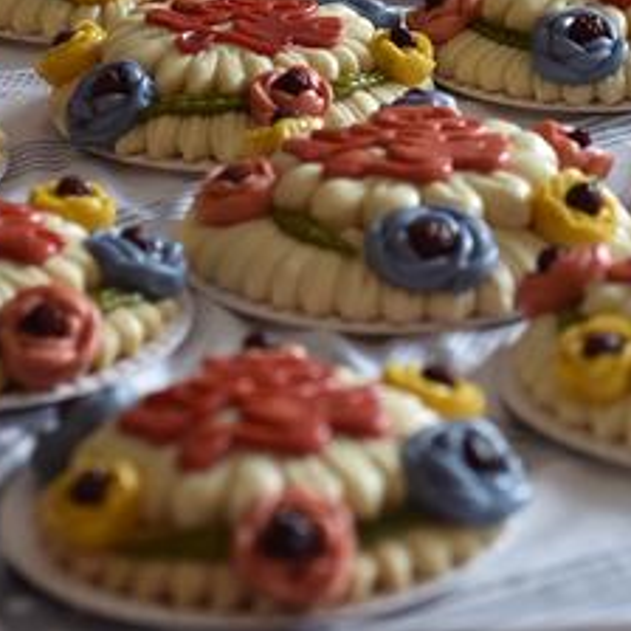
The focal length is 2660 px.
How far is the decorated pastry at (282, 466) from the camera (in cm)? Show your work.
Endpoints: (36, 488), (531, 488)
True size: about 20.8 cm
Size in pixels = 531 - 36 = 495 px
Depth = focal length * true size / size in pixels = 2660 * 20.8 / 495 = 111.8 cm
